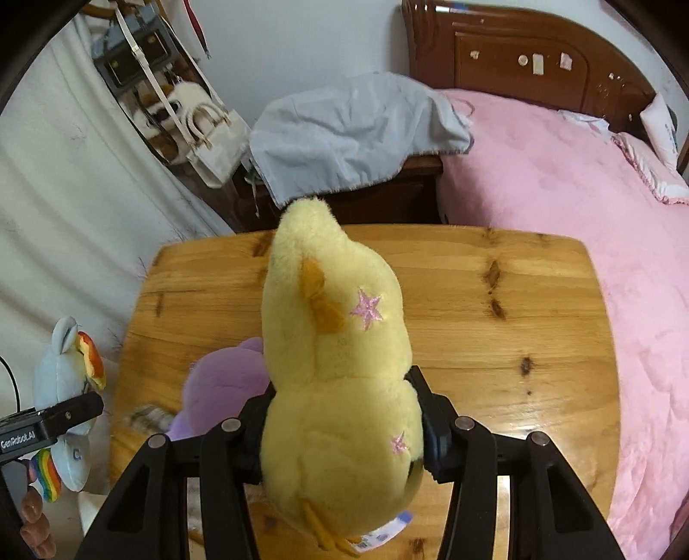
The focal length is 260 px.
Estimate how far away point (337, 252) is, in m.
0.085
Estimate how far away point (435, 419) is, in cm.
7.8
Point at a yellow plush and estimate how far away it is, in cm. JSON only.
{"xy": [336, 345], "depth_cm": 8.0}
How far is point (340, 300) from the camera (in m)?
0.082
